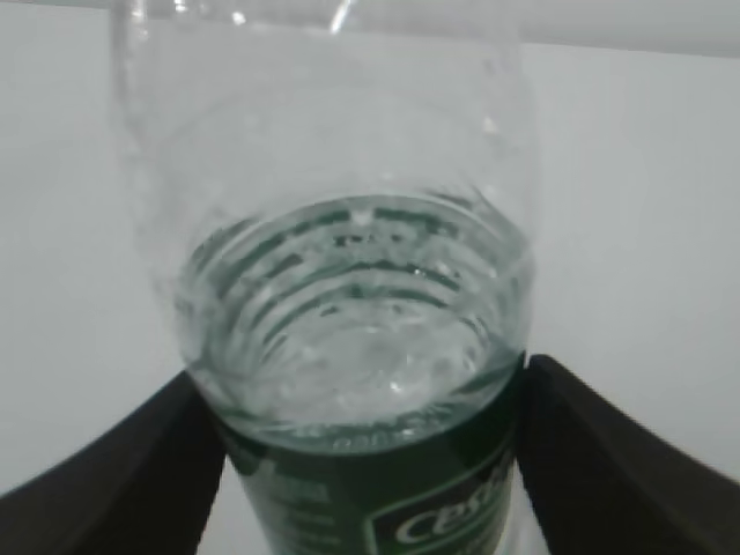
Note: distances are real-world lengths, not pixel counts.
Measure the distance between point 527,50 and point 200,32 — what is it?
10.72 inches

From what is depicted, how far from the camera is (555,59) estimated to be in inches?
14.19

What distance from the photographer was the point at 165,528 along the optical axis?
8.5 cm

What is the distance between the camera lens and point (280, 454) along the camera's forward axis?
0.269ft

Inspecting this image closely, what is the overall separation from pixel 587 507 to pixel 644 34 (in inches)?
14.38

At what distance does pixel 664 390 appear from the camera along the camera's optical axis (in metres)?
0.170

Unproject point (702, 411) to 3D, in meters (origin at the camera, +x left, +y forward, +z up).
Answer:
(-0.094, 0.163, -0.044)

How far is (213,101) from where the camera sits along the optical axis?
37.2 centimetres

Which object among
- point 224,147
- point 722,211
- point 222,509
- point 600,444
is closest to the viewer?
point 600,444

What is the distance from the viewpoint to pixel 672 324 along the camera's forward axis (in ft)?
0.618

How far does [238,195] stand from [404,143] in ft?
0.298

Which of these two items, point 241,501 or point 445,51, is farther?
point 445,51

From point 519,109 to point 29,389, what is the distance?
10.47 inches

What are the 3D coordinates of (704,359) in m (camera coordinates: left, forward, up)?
(-0.103, 0.177, -0.031)

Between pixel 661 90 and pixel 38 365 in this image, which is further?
pixel 661 90

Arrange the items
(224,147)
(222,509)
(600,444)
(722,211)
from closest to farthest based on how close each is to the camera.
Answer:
1. (600,444)
2. (222,509)
3. (722,211)
4. (224,147)

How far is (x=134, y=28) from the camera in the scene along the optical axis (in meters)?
0.507

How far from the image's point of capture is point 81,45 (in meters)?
0.485

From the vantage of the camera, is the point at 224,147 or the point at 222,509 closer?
the point at 222,509

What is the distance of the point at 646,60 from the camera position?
34.3 cm

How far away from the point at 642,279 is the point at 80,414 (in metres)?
0.199

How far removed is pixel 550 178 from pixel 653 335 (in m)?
0.097

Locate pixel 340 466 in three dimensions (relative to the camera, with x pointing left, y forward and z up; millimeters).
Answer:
(4, 80, -29)
